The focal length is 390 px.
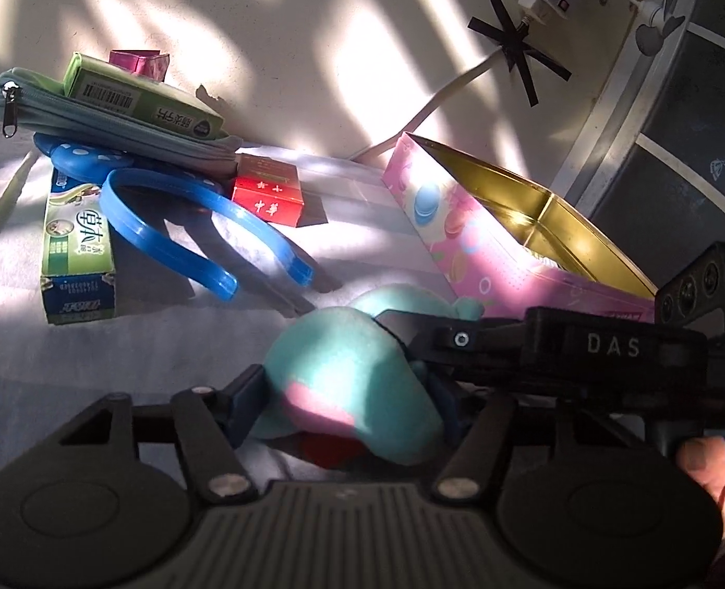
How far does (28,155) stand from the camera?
239mm

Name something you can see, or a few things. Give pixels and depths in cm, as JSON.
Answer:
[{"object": "teal plush toy", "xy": [349, 380], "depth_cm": 12.4}, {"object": "green toothpaste box", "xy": [78, 255], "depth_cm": 15.1}, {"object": "open pink tin", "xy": [459, 239], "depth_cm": 32.5}, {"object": "blue headband", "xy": [148, 241], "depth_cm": 15.7}, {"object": "red box", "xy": [266, 197], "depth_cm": 28.4}, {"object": "grey cloth", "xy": [15, 354], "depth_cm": 12.6}]

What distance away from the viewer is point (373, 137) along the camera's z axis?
19.90 inches

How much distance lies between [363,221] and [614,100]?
577 mm

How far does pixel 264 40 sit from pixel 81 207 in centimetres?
31.0

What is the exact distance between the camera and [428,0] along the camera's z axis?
38.3 centimetres

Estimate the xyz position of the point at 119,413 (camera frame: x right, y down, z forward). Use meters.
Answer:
(-0.056, 0.028, 0.074)

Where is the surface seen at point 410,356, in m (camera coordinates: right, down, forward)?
(0.018, 0.023, 0.145)

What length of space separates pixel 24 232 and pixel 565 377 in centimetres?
30.2

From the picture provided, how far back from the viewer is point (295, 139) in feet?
1.541

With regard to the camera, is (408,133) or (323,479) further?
(408,133)

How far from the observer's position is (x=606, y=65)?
0.526 metres

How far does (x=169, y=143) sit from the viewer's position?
0.225m

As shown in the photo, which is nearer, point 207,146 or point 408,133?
point 207,146

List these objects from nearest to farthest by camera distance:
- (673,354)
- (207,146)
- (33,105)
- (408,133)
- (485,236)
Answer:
(673,354) < (33,105) < (207,146) < (485,236) < (408,133)

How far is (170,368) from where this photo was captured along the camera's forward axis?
16.6 cm

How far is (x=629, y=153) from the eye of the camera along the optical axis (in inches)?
22.53

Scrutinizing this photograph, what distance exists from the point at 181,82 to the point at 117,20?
0.114 m
